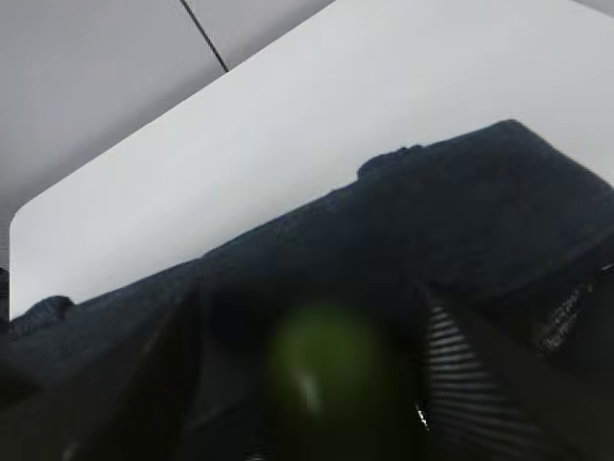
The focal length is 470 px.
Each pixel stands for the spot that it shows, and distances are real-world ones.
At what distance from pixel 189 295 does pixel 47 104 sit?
0.490 metres

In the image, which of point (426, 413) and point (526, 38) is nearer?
point (426, 413)

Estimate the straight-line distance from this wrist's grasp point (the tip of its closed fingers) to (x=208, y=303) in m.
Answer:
0.025

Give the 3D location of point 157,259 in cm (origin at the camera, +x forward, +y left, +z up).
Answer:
(42.2, 13.5, -4.2)

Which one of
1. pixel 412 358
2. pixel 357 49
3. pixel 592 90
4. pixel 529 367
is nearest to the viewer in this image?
pixel 529 367

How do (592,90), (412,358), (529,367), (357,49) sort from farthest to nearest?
(357,49), (592,90), (412,358), (529,367)

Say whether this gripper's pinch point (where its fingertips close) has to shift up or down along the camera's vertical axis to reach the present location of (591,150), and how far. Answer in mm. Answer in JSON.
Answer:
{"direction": "up", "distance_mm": 70}

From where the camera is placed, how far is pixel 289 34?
56.9 centimetres

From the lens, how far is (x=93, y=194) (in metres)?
0.523

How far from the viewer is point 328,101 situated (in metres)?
0.466

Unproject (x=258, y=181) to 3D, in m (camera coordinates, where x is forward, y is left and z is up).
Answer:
(0.435, 0.047, 0.030)

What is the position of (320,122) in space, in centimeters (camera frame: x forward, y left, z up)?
(45.1, -1.1, 8.7)

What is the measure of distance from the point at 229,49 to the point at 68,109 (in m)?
0.189

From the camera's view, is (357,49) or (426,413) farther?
(357,49)

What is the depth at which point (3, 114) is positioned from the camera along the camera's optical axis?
0.492 metres

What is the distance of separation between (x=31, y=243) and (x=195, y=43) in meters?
0.280

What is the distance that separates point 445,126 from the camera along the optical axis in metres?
0.395

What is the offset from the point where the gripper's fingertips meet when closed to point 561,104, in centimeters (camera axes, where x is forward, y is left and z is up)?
(24.5, -19.6, 10.9)

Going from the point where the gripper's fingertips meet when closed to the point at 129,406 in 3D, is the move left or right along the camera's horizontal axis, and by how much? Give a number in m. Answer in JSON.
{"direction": "left", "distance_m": 0.025}

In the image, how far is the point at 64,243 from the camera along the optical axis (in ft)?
1.602

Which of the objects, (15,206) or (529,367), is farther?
(15,206)

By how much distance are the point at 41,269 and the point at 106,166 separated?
0.444 feet

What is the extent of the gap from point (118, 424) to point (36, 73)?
1.666 feet

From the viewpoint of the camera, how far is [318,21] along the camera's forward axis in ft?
1.837

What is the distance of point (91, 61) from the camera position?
0.489 meters

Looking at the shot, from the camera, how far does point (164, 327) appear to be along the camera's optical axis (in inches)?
3.60

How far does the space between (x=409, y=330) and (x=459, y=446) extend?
3.0cm
